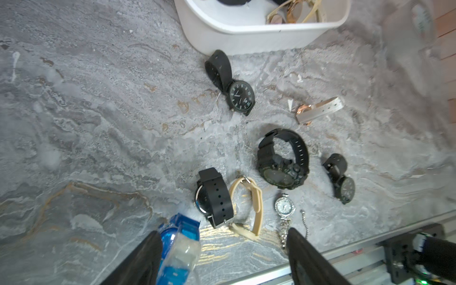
Operator: Which way, rightward or leftward in the camera's view, must the chunky black watch at column 212, row 199 be slid to knock into the black-strapped watch at column 285, row 174?
A. leftward
B. rightward
Robot: B
Operator: If the robot clears objects from right to left in the image, which does it pick first, the black-strapped watch at column 285, row 174 or the chunky black watch at column 212, row 199?
A. the chunky black watch
B. the black-strapped watch
Robot: B
